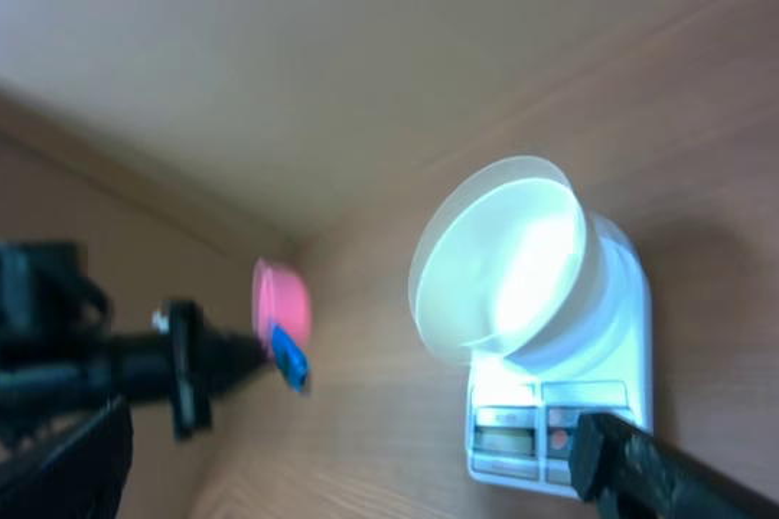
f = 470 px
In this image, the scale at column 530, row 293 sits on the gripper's right.
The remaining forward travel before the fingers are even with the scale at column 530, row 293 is 11.5 inches.
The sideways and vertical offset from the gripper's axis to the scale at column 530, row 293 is 5.9 inches to the right and 5.1 inches down.
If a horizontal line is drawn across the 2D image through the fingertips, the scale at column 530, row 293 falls above it.
